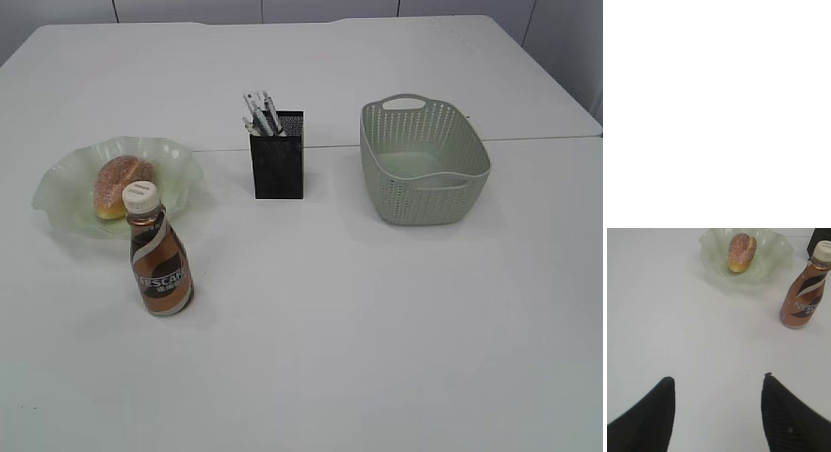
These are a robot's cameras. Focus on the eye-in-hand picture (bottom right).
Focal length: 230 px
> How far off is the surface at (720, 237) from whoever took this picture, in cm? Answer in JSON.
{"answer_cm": 53.5}
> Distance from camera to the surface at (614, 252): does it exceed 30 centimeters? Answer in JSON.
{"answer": true}
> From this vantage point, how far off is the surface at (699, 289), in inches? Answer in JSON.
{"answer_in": 19.5}
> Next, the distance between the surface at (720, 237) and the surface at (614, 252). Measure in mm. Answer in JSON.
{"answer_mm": 257}
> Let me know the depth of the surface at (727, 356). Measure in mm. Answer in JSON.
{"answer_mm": 404}
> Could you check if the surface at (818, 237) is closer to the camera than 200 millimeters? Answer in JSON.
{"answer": false}
